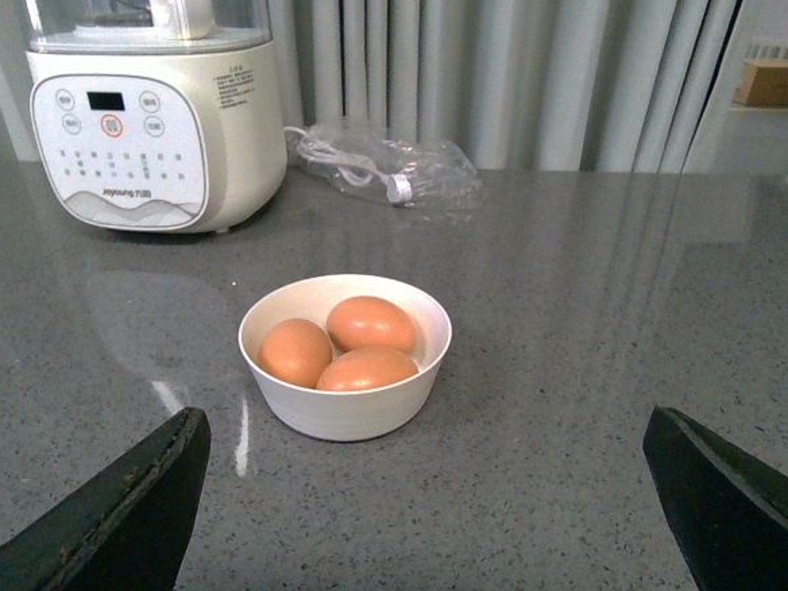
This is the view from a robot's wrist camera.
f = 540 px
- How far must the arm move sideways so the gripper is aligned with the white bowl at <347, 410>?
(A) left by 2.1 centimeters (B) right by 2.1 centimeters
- A
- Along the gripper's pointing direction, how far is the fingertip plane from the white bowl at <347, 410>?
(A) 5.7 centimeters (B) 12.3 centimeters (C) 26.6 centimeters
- B
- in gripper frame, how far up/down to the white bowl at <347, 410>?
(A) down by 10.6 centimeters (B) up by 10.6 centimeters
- A
